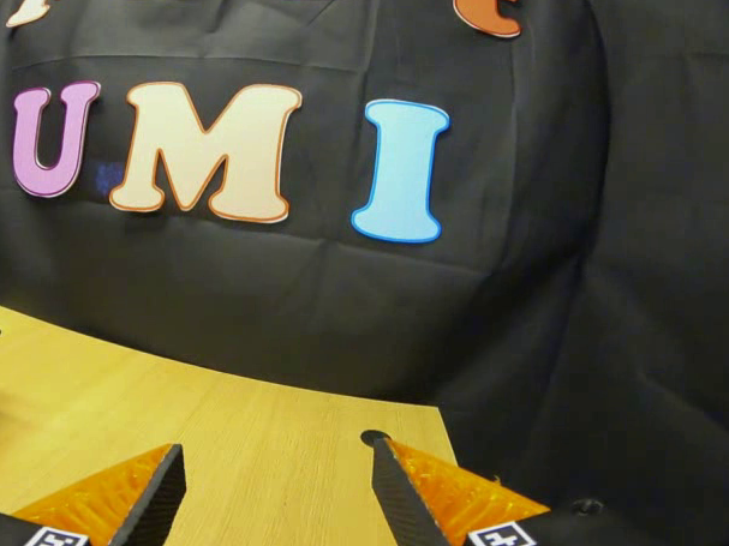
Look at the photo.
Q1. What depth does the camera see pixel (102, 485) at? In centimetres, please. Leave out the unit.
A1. 8.5

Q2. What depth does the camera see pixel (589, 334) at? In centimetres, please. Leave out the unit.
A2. 75.6

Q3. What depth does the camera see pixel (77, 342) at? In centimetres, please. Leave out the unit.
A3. 62.2

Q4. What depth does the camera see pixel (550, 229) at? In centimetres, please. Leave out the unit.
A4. 73.0

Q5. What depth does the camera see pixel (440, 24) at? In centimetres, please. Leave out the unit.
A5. 66.3

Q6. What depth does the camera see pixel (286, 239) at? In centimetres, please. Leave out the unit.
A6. 67.3

